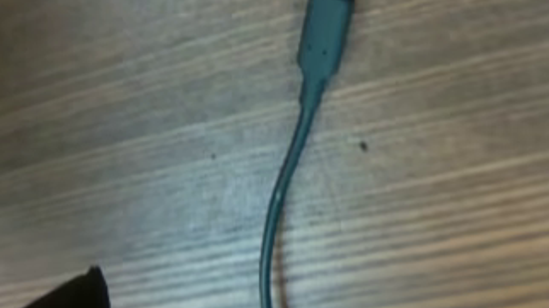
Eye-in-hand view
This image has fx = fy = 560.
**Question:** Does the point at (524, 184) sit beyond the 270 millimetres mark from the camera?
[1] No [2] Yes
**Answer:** [1] No

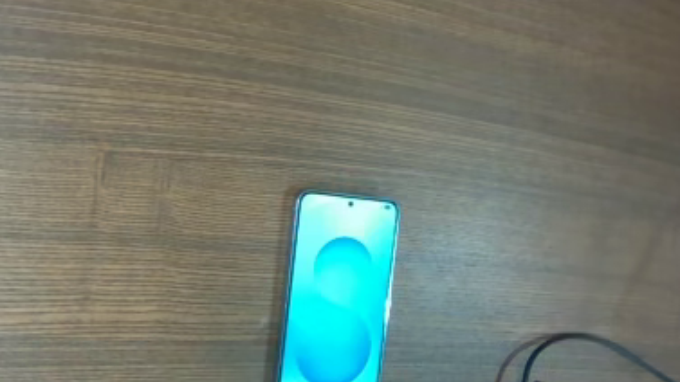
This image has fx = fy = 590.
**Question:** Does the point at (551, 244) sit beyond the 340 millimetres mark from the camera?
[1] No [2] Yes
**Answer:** [2] Yes

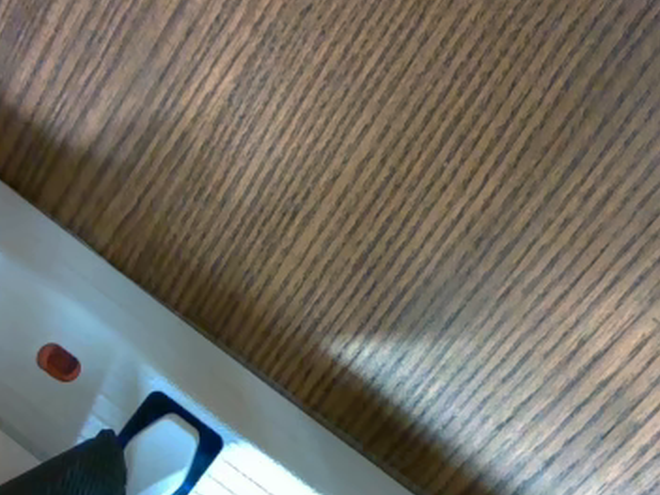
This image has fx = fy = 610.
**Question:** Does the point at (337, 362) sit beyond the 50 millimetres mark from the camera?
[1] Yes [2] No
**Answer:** [1] Yes

